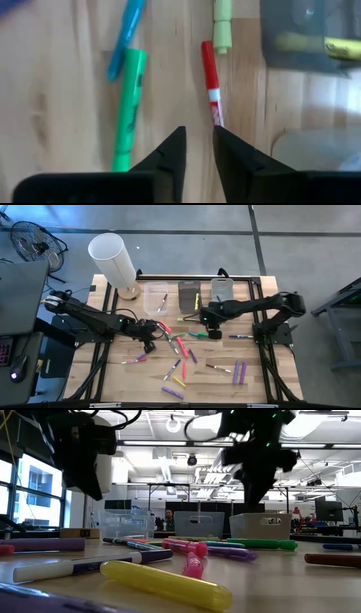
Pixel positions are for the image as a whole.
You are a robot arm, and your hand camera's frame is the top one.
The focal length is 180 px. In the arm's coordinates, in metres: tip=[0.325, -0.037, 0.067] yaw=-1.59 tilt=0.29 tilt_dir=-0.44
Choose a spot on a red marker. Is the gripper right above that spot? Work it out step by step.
Red marker: pixel (210, 79)
Where the gripper would land: (185, 112)
Error right in the picture: about 0.024 m
Error up in the picture: about 0.034 m
Picture right, in the arm's axes = (cos(yaw), sin(yaw)) = (cos(-1.59), sin(-1.59)) = (-0.019, -1.000)
Picture up, in the arm's axes = (-sin(yaw), cos(yaw)) = (1.000, -0.019)
Move = error right * picture right + error up * picture up = 0.024 * (-0.019, -1.000) + 0.034 * (1.000, -0.019) = (0.034, -0.025) m
Target = tip + move = (0.325, -0.037) + (0.034, -0.025) = (0.359, -0.062) m
Distance to move = sqrt(0.034^2 + (-0.025)^2) = 0.042 m
Lined up (within 0.02 m)? 0.042 >= 0.02, so no
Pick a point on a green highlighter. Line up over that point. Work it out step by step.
Green highlighter: pixel (127, 107)
Where the gripper would land: (185, 112)
Error right in the picture: about -0.055 m
Error up in the picture: about 0.009 m
Picture right, in the arm's axes = (cos(yaw), sin(yaw)) = (cos(-1.59), sin(-1.59)) = (-0.019, -1.000)
Picture up, in the arm's axes = (-sin(yaw), cos(yaw)) = (1.000, -0.019)
Move = error right * picture right + error up * picture up = -0.055 * (-0.019, -1.000) + 0.009 * (1.000, -0.019) = (0.010, 0.055) m
Target = tip + move = (0.325, -0.037) + (0.010, 0.055) = (0.335, 0.018) m
Distance to move = sqrt(0.010^2 + 0.055^2) = 0.056 m
Lined up to begin with (within 0.02 m)? 0.056 >= 0.02, so no
